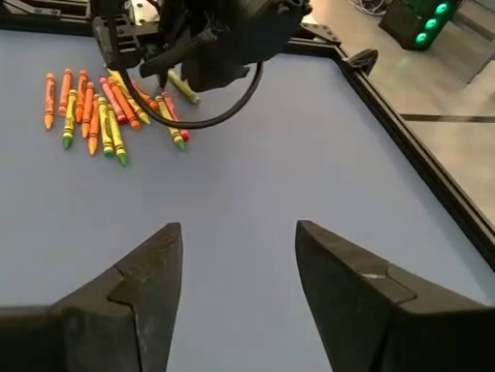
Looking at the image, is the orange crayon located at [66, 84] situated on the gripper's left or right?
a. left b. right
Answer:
a. left
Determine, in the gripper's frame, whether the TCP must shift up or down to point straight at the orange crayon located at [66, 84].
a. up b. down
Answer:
a. up
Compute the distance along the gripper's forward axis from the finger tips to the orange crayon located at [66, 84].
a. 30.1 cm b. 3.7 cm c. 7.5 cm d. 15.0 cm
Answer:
a. 30.1 cm
